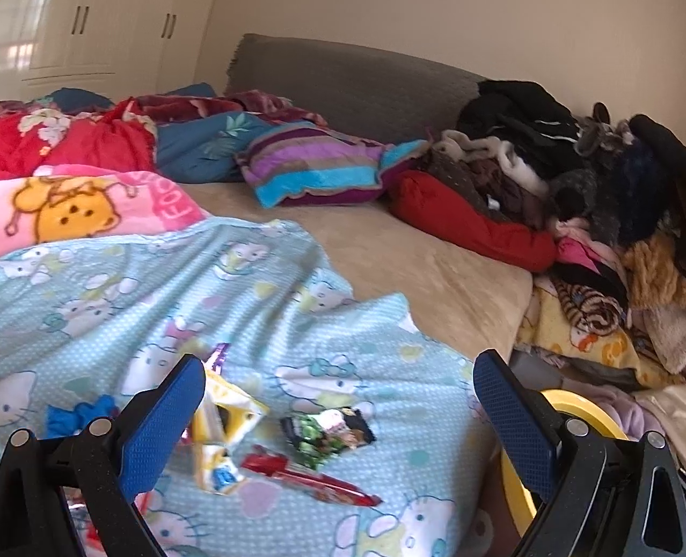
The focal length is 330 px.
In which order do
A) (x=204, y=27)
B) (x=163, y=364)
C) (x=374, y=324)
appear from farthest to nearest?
(x=204, y=27) > (x=374, y=324) > (x=163, y=364)

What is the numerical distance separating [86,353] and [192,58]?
2976 mm

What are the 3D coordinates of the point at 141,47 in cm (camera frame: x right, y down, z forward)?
(-156.2, -179.5, 174.3)

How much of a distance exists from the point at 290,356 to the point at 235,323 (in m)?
0.073

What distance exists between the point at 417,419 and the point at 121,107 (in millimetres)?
1004

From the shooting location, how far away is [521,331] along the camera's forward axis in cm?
82.0

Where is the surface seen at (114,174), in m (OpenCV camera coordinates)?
(-0.391, -0.176, 0.447)

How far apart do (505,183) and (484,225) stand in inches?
7.48

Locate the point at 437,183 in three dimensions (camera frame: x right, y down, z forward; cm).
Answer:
(24.9, -24.8, 82.1)

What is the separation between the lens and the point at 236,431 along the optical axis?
22.8cm

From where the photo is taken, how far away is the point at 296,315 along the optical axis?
396 millimetres

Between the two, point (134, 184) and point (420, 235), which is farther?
point (420, 235)

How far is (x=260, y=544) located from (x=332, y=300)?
32.0 centimetres

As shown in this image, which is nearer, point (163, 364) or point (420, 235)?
point (163, 364)

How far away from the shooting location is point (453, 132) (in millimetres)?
925

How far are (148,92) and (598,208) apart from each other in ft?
9.816

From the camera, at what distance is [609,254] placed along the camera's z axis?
69.2 cm

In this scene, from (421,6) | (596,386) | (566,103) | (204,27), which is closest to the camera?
(596,386)

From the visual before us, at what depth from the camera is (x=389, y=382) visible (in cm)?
33.8

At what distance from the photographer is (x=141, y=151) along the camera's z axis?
1.894 feet

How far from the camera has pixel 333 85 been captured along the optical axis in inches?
60.08

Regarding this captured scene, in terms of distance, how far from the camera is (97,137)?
55.0 cm
